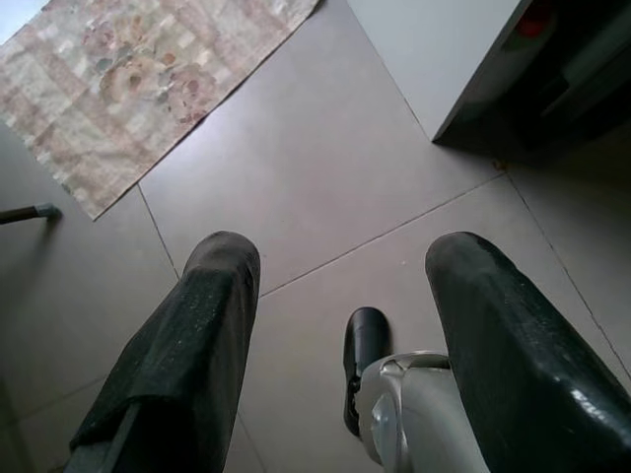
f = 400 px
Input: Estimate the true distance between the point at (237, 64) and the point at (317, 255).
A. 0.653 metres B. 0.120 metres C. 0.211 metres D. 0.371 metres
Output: D
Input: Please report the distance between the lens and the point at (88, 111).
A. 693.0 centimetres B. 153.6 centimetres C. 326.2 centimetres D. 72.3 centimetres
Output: D
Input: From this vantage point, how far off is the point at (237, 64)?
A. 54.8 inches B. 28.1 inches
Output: B
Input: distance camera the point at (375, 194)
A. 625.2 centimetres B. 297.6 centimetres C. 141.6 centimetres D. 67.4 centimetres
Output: D
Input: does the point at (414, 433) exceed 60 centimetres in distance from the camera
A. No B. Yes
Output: A
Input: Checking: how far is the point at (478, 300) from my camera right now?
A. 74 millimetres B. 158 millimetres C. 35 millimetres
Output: A
